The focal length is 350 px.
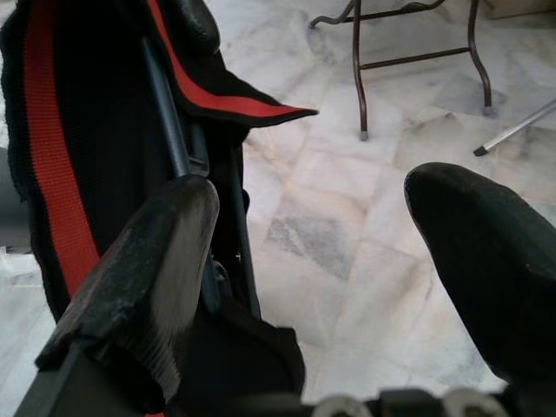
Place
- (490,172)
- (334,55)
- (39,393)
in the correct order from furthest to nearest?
(334,55) > (490,172) > (39,393)

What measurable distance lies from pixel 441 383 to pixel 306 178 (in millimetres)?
608

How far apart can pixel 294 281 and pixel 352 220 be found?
0.235 metres

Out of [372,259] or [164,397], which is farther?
[372,259]

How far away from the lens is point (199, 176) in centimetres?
9.6

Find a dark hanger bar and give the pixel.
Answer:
[169,130]

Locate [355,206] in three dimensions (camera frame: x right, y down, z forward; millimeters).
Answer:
(219, 6, 990)

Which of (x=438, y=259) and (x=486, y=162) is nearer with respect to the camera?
(x=438, y=259)

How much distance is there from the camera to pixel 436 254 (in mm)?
85

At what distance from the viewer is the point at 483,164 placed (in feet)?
3.481

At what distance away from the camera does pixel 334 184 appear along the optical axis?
1.027m

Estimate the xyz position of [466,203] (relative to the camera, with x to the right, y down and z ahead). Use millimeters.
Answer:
(40, 0, 75)

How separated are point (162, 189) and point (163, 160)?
0.054 m

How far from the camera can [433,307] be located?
0.847 m

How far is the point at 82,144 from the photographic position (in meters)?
0.109

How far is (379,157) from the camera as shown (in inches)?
42.27

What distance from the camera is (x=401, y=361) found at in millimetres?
786
